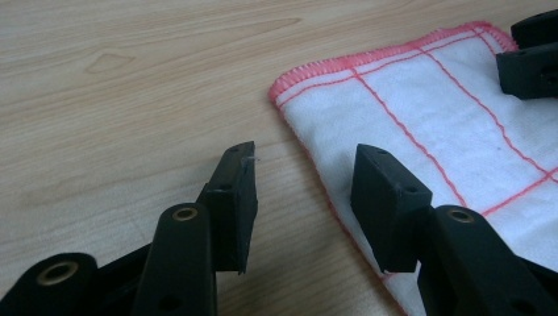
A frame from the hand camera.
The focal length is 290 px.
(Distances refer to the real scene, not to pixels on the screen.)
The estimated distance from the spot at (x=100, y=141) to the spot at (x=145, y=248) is 3 inches.
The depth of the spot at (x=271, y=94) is 5 inches.
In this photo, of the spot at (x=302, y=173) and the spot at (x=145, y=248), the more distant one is the spot at (x=302, y=173).
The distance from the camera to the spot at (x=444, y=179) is 4 inches.
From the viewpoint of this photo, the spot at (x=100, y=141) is 4 inches away.
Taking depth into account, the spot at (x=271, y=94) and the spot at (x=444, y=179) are 3 inches apart.
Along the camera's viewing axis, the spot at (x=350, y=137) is 4 inches out.
